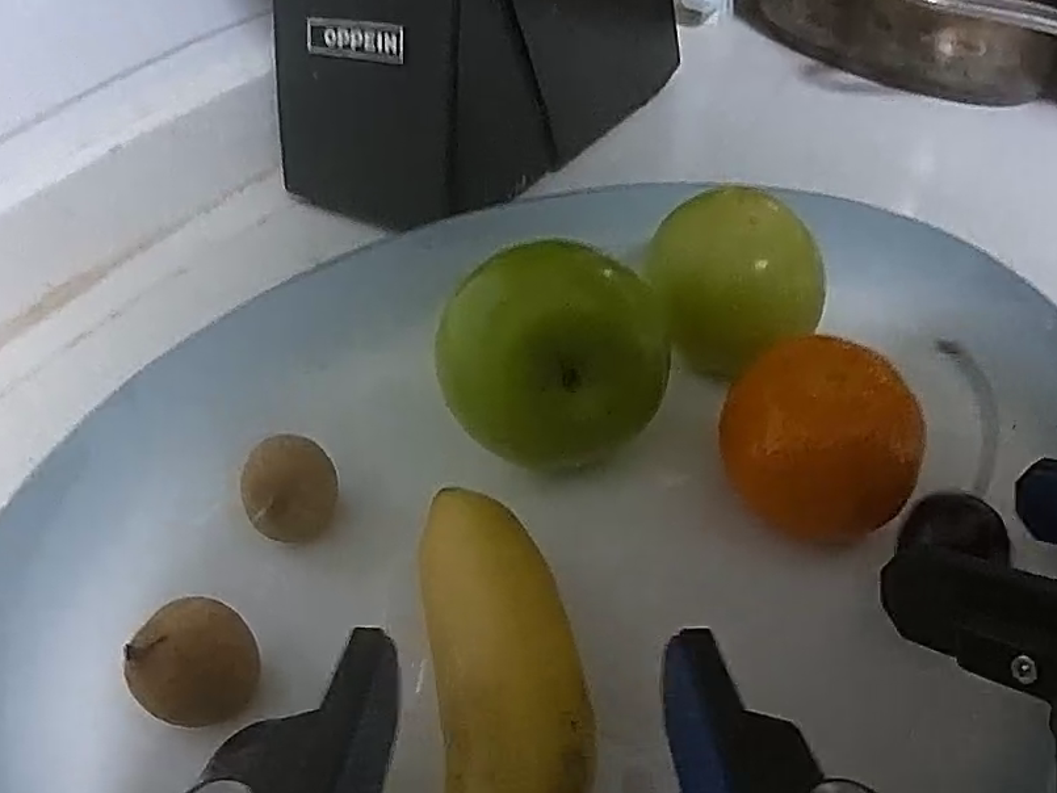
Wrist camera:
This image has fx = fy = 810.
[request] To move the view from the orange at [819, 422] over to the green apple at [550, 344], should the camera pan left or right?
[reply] left
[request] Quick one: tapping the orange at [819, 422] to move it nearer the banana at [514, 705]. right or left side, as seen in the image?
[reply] right
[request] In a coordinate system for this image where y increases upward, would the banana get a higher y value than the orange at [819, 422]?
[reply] no
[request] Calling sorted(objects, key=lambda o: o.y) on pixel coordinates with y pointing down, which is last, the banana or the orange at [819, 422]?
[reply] the banana
